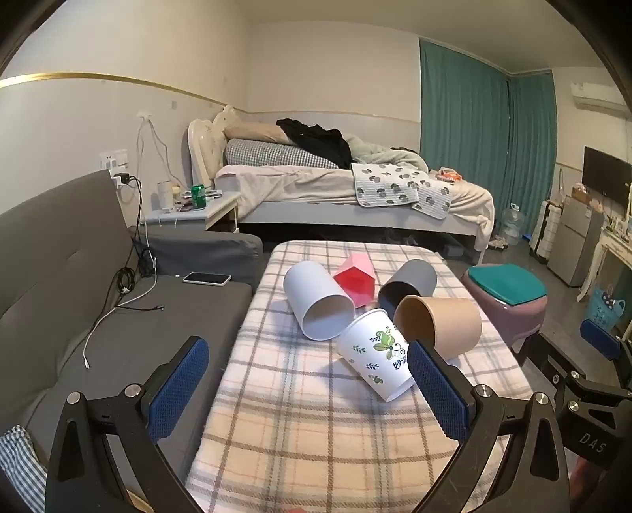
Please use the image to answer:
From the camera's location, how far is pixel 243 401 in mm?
221

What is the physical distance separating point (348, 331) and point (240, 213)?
1388 mm

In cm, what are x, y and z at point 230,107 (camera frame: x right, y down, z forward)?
(-68.9, -147.9, 176.8)

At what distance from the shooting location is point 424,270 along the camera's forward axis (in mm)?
343

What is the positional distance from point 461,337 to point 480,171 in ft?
11.793

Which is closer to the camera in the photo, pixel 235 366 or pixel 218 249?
pixel 235 366

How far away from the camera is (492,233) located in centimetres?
228.0

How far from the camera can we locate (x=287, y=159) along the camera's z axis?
4.957 feet

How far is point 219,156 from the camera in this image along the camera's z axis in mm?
1506

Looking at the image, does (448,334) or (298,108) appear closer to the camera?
(448,334)

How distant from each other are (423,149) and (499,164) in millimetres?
1346

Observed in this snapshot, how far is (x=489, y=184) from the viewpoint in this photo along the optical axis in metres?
2.649

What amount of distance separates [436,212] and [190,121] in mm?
1736

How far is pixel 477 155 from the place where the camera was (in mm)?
2483

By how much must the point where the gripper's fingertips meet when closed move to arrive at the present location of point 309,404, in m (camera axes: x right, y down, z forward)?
(0.003, 0.102, 0.091)

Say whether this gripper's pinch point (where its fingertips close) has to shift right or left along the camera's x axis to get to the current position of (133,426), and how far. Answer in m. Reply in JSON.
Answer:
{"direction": "left", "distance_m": 0.049}

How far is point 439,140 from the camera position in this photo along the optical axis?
2.473 meters

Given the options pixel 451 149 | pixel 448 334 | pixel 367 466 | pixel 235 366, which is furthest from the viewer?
pixel 451 149

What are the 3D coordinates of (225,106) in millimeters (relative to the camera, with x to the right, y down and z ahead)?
(-735, -1482, 1741)

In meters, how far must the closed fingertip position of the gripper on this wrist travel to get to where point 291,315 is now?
0.224

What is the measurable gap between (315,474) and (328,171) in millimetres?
1508

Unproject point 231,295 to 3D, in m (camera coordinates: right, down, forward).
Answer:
(-0.235, 0.078, 0.735)

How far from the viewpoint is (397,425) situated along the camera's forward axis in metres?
0.193

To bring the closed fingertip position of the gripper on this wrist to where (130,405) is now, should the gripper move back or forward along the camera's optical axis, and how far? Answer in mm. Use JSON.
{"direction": "back", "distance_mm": 78}

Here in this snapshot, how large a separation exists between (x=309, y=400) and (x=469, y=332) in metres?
0.194

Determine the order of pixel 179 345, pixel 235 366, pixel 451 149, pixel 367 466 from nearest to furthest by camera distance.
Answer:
pixel 367 466, pixel 235 366, pixel 179 345, pixel 451 149

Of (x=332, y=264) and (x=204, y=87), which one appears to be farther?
(x=204, y=87)
